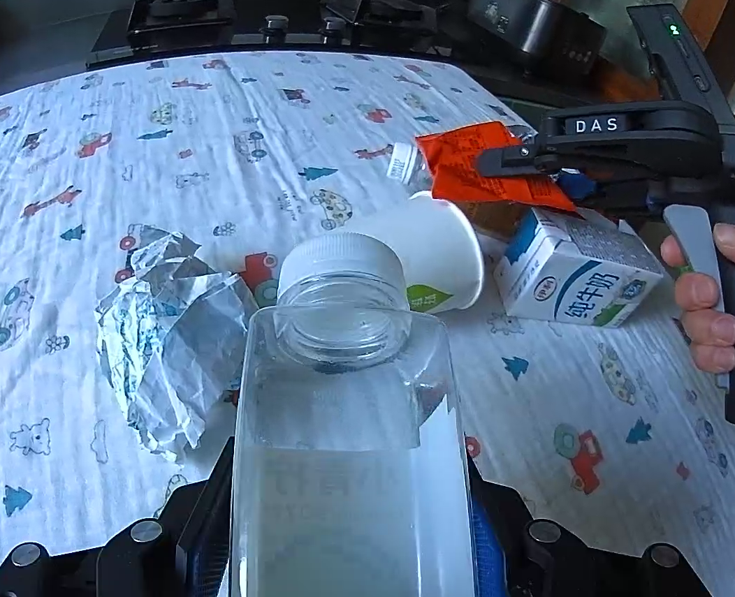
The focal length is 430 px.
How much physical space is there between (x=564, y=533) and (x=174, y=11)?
89.1 cm

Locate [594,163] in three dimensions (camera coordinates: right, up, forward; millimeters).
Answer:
(119, 73, 196)

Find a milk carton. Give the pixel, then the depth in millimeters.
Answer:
(581, 281), 256 millimeters

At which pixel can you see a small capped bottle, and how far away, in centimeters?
(403, 162), 30.4 centimeters

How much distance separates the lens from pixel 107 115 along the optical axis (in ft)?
1.178

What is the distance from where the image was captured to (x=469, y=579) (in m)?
0.073

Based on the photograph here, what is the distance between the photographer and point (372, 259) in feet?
0.401

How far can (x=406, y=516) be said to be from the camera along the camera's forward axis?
0.083 metres

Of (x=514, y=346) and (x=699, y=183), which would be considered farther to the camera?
(x=514, y=346)

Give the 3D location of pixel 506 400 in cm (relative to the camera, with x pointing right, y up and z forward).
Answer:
(8.1, -5.8, 23.6)

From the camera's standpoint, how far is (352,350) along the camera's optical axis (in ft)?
0.344

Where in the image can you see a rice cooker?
(525, 12)

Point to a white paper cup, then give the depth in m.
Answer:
(445,260), 0.217 m

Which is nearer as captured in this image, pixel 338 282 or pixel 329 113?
pixel 338 282

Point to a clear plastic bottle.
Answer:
(354, 488)

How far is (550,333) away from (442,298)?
0.342 ft

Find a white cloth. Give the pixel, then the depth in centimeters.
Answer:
[78,179], 28.8 centimeters

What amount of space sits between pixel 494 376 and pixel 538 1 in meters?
0.859

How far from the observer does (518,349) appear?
26.3 cm

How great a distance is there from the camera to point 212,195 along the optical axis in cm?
29.9

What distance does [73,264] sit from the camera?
23.4cm

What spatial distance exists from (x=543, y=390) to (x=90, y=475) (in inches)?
10.07

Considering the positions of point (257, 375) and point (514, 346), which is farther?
point (514, 346)
